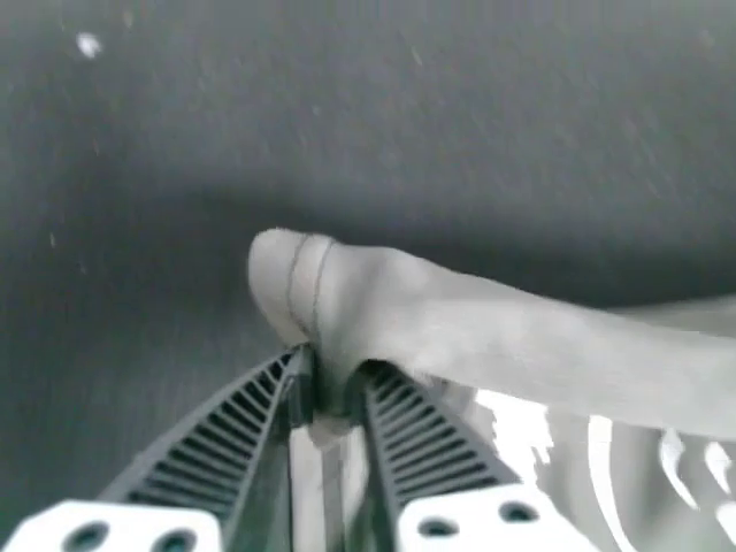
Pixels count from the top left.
(1) From the camera, how far is the spot at 484,526? No need to be exact.
Solution: 71 millimetres
(2) From the camera, how far is the spot at 608,102? No need to be exact.
Solution: 164 millimetres
(3) From the camera, how far is the spot at 276,158? No need to be exact.
Solution: 203 millimetres
(4) From the camera, how far is the spot at 728,70? No need to be exact.
Solution: 151 millimetres
(5) From the camera, how far is the spot at 154,518? No need to be exact.
Solution: 71 millimetres
(6) From the camera, how far is the spot at 546,64? No need to be exact.
Solution: 174 millimetres
